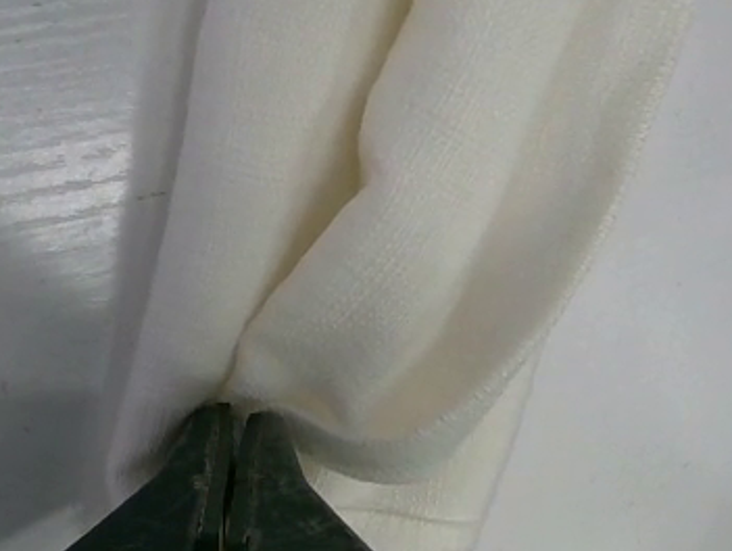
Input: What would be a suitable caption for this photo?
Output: A dark gripper meets a rumpled cream-coloured fabric on a white surface.
Input: Tell me the distance between the camera and the spot at [566, 276].
Output: 0.177 m
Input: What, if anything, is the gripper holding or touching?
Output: It appears to be pinching a piece of pale fabric.
Input: What is the depth value of the cloth near [434, 138]?
Output: 0.143 m
Input: How far is the spot at [507, 257] from where the picture was taken?
Output: 0.169 m
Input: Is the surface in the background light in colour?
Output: Yes, it is.
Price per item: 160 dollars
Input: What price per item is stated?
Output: 160 dollars
Input: What distance is the spot at [689, 493] from the camera at?
Output: 0.309 m
